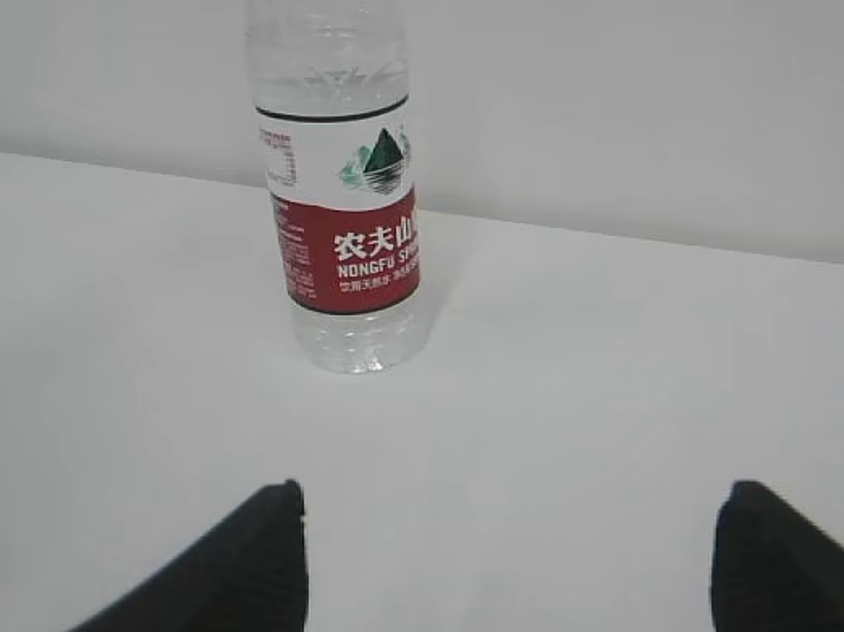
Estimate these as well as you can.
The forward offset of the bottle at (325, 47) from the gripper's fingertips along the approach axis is 224 mm.
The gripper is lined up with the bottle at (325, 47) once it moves 64 mm to the left and 51 mm up.
